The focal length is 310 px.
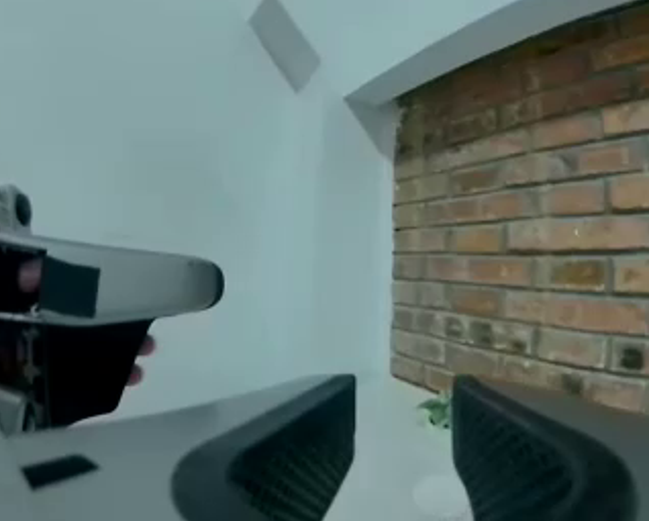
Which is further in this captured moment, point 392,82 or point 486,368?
point 392,82

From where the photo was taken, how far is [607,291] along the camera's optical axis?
0.320 metres

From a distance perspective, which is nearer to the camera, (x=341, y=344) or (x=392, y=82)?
(x=392, y=82)

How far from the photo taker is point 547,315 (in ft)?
1.311

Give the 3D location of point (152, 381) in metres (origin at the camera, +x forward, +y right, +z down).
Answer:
(0.628, -0.368, 0.254)

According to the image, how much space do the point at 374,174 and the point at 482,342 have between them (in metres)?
0.446

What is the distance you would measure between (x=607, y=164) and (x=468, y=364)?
0.427m

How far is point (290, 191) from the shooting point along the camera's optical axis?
730 millimetres

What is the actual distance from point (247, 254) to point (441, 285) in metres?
0.433

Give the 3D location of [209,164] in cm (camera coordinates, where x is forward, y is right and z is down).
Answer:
(67.4, -26.4, -20.8)

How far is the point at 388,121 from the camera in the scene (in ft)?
2.355

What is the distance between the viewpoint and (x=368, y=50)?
574 mm

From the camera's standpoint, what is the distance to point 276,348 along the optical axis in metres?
0.743

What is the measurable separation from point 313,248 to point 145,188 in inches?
14.73

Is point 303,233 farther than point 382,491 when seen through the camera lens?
Yes

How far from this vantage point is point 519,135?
1.432ft

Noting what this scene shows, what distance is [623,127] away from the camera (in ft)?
0.929

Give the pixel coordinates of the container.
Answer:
(437, 515)
